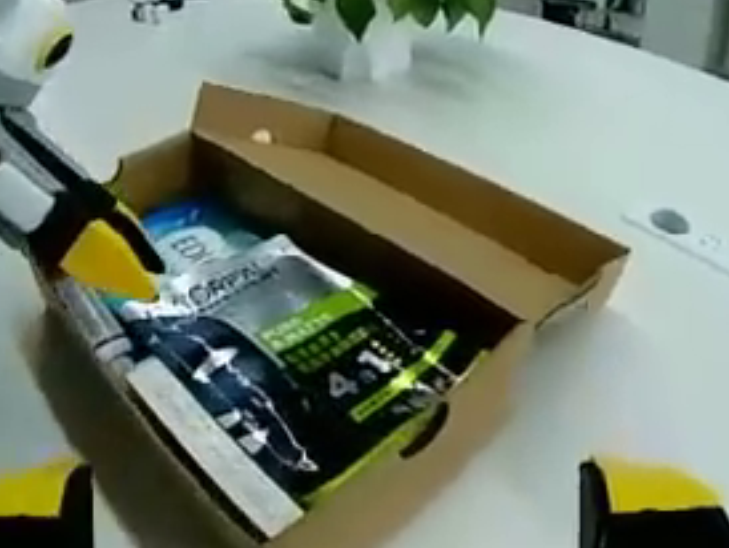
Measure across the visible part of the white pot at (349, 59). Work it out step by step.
Real size ≈ 14.0 cm
Edge pixels: (312, 39), (413, 39)
Size in pixels = 413 - 312 = 101 px
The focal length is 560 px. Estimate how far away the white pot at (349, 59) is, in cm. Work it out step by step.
Depth = focal length · real size / size in pixels = 560 · 14.0 / 101 = 77.6 cm
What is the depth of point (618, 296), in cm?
37.6
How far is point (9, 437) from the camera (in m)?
0.285
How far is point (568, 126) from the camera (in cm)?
62.0
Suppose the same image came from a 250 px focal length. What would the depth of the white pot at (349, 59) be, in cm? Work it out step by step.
Depth = focal length · real size / size in pixels = 250 · 14.0 / 101 = 34.7 cm
